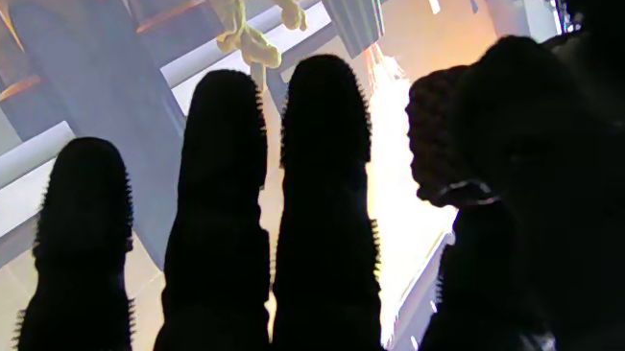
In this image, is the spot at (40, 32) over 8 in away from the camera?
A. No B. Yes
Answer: B
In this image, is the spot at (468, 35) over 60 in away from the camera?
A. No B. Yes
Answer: A
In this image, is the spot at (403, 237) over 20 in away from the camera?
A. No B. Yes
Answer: B
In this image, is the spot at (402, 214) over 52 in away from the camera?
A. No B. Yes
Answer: A
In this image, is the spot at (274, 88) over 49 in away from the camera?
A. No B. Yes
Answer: A
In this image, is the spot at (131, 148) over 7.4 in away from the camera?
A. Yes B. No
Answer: A
